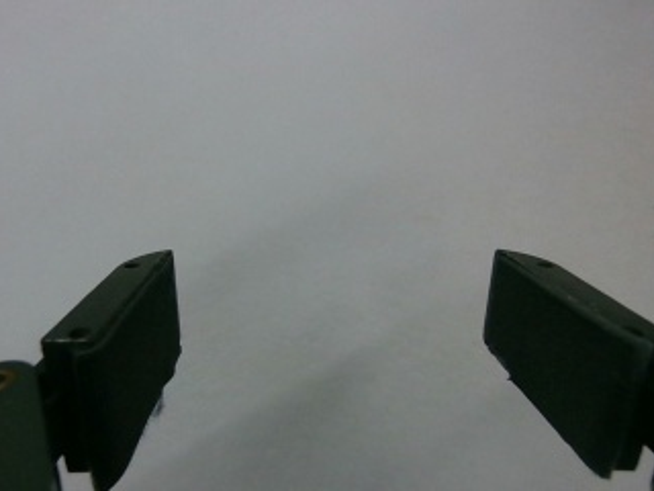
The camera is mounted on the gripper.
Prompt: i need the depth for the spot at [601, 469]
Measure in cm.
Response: Depth: 7.4 cm.

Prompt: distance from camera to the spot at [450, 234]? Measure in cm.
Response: It's roughly 17.5 cm from the lens.

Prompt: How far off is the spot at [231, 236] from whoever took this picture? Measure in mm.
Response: Estimated at 177 mm.

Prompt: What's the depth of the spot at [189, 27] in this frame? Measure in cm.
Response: It's 26.1 cm away.

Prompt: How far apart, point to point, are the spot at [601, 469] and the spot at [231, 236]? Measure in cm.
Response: Somewhere around 13.8 cm.

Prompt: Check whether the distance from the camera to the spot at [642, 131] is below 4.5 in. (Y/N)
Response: N

